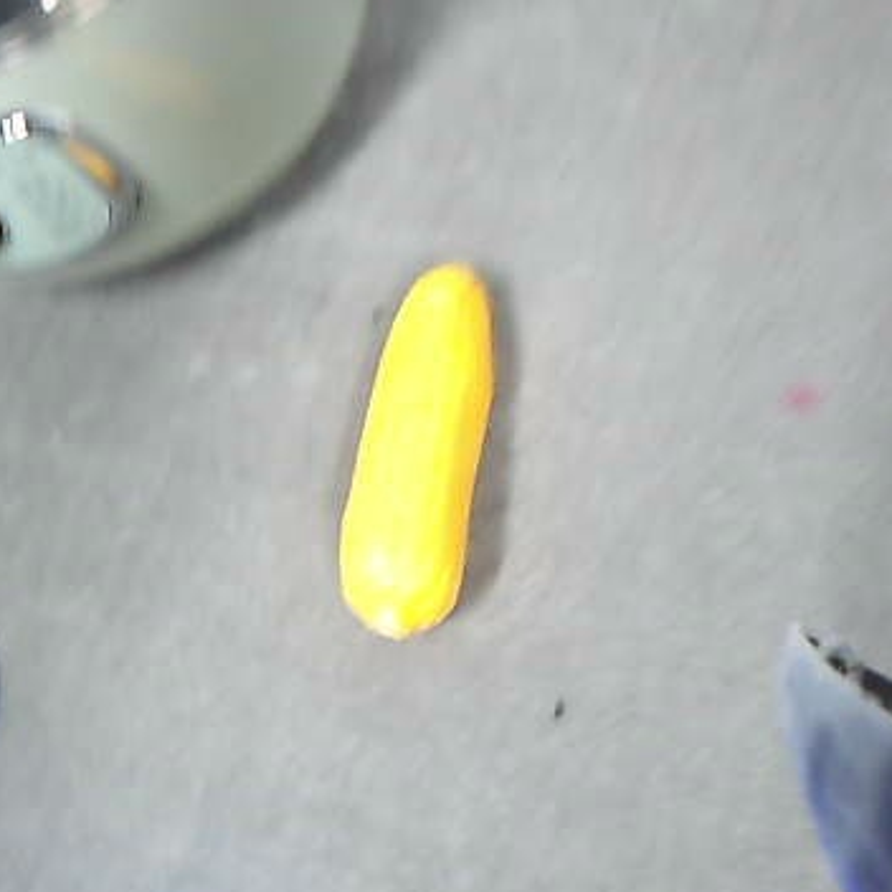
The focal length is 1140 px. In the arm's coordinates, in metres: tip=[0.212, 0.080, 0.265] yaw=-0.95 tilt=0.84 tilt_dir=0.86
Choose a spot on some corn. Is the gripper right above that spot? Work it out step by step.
Corn: pixel (406, 518)
Where the gripper would land: (613, 884)
Offset right in the image ≈ -0.055 m
Offset up in the image ≈ 0.107 m
Image right, in the arm's axes = (cos(yaw), sin(yaw)) = (cos(-0.95), sin(-0.95)) = (0.582, -0.813)
Image up, in the arm's axes = (-sin(yaw), cos(yaw)) = (0.813, 0.582)
Move = offset right × image right + offset up × image up = -0.055 × (0.582, -0.813) + 0.107 × (0.813, 0.582) = (0.055, 0.107) m
New position = tip + move = (0.212, 0.080) + (0.055, 0.107) = (0.267, 0.187) m
Distance to move = √(0.055² + 0.107²) = 0.120 m
Lined up (within 0.02 m)? 0.120 ≥ 0.02, so no
